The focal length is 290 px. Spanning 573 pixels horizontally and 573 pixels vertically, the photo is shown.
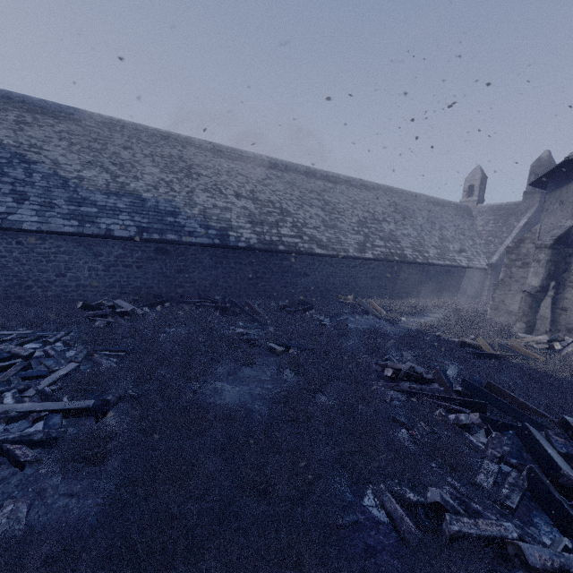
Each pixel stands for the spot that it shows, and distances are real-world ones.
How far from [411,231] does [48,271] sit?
20908mm

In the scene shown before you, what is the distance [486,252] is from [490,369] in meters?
20.1

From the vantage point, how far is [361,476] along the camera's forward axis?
360 centimetres

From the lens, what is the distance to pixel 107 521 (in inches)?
106

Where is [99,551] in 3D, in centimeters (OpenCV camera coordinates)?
(-157, 223, 241)

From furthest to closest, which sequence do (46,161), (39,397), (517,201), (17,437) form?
(517,201)
(46,161)
(39,397)
(17,437)

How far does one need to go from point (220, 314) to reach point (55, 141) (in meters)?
11.0

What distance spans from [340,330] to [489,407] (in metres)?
4.56

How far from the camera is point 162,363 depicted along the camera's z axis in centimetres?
598

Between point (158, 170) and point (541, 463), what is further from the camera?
point (158, 170)

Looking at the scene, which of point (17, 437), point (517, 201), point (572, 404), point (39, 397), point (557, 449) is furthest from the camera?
point (517, 201)

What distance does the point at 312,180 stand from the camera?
67.9 feet

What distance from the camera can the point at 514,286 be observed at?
14359 millimetres

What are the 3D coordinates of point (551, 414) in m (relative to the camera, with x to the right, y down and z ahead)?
(5.59, 2.69, 6.04)

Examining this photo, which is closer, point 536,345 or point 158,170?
point 536,345

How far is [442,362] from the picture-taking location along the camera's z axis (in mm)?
7875

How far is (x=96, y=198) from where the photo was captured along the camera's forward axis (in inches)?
458

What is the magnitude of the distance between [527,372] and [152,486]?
9150mm

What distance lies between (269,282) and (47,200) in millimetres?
9321

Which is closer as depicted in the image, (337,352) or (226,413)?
(226,413)

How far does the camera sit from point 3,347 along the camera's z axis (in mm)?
6457

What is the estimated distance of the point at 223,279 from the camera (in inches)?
520

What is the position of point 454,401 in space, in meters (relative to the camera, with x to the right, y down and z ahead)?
(3.19, 2.19, 5.45)
